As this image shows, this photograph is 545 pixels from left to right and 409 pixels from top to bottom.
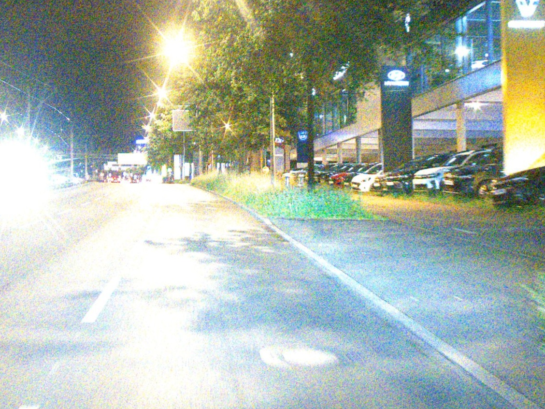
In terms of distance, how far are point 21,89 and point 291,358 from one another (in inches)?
2126

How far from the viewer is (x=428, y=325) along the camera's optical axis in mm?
7874

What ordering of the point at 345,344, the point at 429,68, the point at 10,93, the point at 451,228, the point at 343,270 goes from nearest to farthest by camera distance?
the point at 345,344 < the point at 343,270 < the point at 451,228 < the point at 429,68 < the point at 10,93

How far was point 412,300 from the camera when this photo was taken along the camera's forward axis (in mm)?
9083

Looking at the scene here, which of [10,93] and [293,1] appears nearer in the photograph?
[293,1]

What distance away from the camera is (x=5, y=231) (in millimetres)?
17928

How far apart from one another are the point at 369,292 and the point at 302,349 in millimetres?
3141

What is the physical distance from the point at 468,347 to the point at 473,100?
34247 millimetres

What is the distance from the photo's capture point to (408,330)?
302 inches

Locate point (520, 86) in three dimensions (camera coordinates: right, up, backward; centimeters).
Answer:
(755, 346, -2439)

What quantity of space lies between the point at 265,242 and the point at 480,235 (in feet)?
13.9

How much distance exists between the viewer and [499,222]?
18.1m

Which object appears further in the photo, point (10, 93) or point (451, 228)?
point (10, 93)

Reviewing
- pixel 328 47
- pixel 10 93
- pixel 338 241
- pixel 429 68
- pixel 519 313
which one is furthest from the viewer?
pixel 10 93

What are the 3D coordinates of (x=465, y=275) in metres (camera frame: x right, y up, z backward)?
(2.50, -0.88, -10.46)

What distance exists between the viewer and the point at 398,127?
129ft

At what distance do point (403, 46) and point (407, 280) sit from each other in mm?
12476

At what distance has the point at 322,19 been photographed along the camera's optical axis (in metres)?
23.2

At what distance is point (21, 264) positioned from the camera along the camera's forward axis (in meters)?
12.2

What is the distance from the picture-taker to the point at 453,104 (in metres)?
44.8

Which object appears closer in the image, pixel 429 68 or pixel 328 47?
pixel 328 47

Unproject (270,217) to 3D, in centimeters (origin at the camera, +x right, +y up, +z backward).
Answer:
(-5, -35, -2265)

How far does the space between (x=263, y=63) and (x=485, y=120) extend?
120ft
